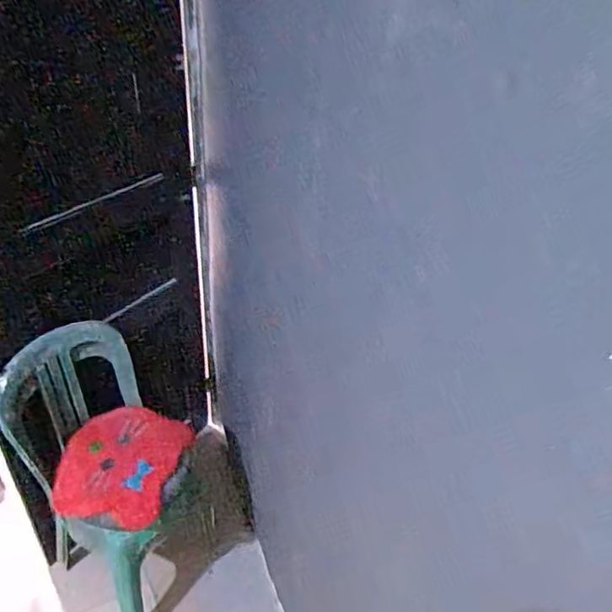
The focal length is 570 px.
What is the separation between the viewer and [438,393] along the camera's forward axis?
87.91 inches

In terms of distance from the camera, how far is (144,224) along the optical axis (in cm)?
180.3

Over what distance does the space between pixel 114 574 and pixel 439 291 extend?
1.556m

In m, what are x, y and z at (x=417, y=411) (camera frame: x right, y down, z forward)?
(0.423, 0.401, 2.167)

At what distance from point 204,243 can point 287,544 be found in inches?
44.67

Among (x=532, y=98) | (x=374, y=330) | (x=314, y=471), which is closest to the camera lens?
(x=532, y=98)

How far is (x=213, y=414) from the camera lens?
2709 mm

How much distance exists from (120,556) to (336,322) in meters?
1.178

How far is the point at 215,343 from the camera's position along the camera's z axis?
8.014 feet

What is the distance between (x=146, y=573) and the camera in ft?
6.427

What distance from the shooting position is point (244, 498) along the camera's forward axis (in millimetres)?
2131

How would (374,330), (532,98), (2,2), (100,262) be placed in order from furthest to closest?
(374,330), (532,98), (100,262), (2,2)

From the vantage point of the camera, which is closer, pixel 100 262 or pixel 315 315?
pixel 100 262

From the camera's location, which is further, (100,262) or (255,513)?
(255,513)

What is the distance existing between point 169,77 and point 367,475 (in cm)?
149.8

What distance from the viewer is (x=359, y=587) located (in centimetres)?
186.6

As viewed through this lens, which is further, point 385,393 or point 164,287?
point 385,393

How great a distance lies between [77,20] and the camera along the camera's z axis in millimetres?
1613

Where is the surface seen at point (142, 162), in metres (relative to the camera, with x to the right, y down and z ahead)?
(-0.570, -0.502, 1.998)

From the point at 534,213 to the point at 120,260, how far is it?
4.527 feet

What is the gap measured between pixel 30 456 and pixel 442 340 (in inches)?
59.17

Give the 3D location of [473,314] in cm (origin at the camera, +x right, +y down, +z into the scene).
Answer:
(60.6, 3.2, 207.3)

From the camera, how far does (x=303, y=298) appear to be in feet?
7.848
